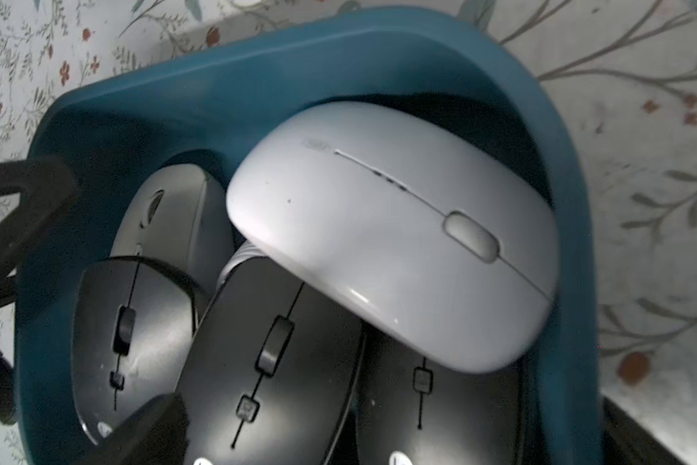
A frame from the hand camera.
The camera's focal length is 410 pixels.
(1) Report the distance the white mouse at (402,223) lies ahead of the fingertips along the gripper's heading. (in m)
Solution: Looks like 0.025 m.
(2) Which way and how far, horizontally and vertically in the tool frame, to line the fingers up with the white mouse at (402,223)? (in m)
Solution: You'd move 0.004 m to the right and 0.034 m up.
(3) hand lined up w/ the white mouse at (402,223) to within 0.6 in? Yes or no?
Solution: No
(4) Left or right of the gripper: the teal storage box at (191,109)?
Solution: I'd say left.
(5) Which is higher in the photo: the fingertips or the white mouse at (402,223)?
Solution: In the photo, the white mouse at (402,223) appears higher than the fingertips.
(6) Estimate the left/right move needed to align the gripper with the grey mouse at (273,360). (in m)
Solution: 0.034 m to the left, more or less.
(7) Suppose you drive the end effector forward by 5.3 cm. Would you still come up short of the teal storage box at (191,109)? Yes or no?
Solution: Yes
